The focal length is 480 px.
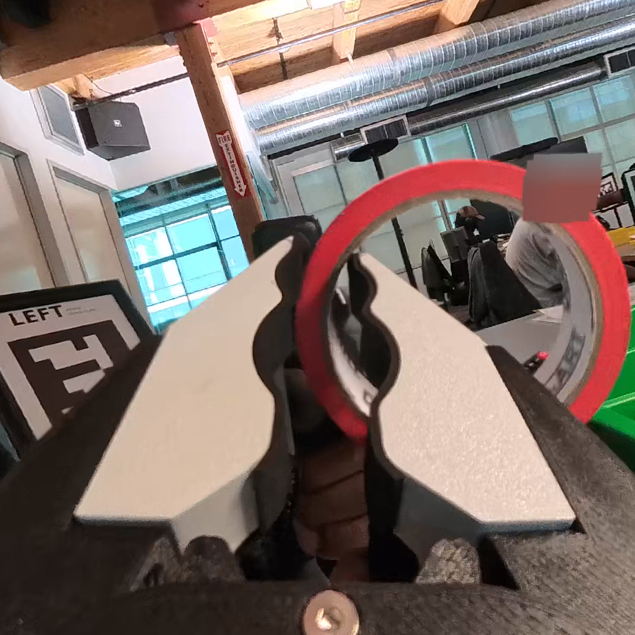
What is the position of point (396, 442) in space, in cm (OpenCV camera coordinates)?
(1.3, 1.9, 7.6)

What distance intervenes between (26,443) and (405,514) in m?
0.621

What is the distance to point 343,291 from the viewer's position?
0.533ft

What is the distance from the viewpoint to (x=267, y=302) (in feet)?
0.350

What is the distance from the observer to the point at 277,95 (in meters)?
4.461

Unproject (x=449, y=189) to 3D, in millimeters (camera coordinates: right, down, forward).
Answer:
(36, -35, 128)

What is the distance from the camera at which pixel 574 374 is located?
0.143 m

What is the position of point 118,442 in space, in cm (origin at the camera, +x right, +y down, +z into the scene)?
(-3.1, 1.9, 7.6)

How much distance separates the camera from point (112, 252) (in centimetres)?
421.9

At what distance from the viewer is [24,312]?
67.0 cm

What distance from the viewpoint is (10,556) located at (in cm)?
6.2

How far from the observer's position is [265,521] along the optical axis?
0.079 meters

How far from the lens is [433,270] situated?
4.607 metres
